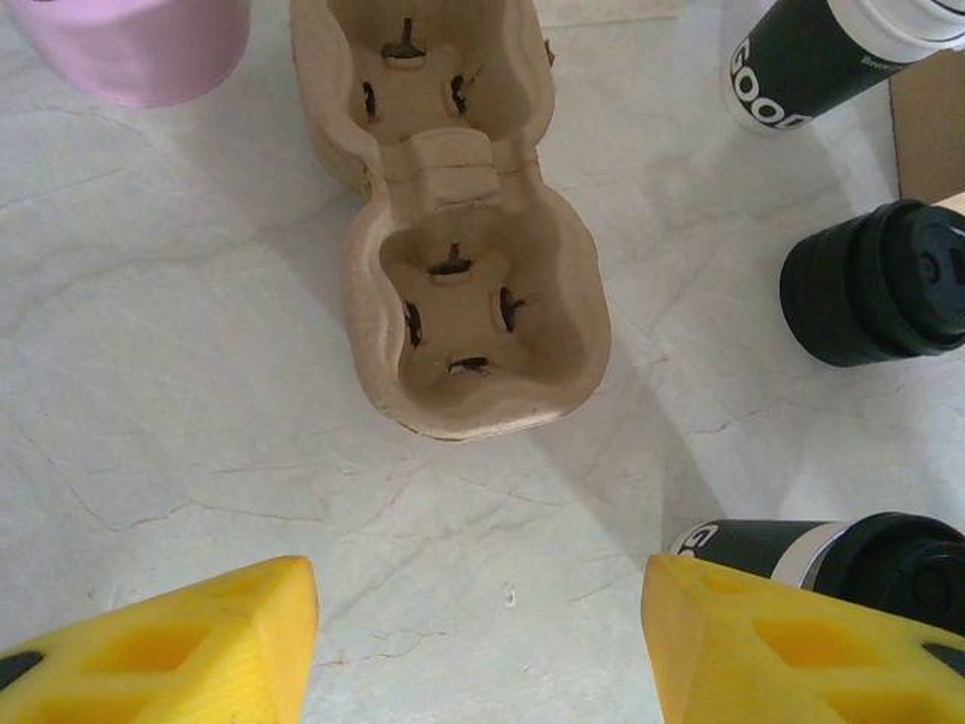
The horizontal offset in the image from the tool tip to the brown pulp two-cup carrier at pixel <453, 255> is 0.010m to the left.
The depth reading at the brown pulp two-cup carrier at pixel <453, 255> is 0.272m.
